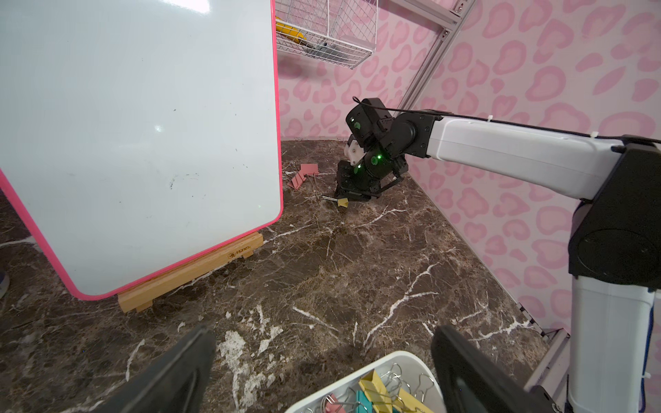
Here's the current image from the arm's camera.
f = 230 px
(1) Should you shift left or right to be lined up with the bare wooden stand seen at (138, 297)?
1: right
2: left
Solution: 2
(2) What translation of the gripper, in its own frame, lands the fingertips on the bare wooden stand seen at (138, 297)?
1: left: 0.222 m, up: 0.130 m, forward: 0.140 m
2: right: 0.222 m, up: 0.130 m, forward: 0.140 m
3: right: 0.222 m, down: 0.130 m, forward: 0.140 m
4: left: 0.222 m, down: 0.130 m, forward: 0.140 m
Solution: 4
